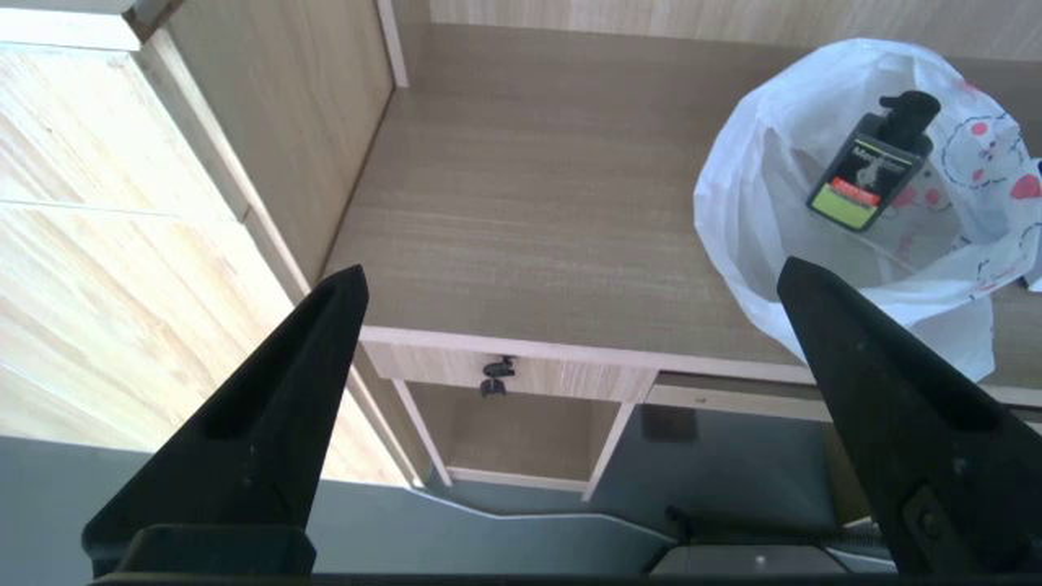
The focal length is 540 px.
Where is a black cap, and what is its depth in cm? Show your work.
Pixel: (914, 106)
Endpoints: (907, 149), (910, 92)
Apparent span = sqrt((910 - 907)^2 + (149 - 92)^2) = 57 px
True span: about 4.4 cm
Depth = focal length * true span / apparent span = 540 * 4.4 / 57 = 41.7 cm
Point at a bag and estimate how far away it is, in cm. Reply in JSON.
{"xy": [811, 104], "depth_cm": 51.6}
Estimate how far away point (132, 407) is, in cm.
76.1
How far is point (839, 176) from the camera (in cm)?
48.2
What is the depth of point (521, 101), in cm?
61.1
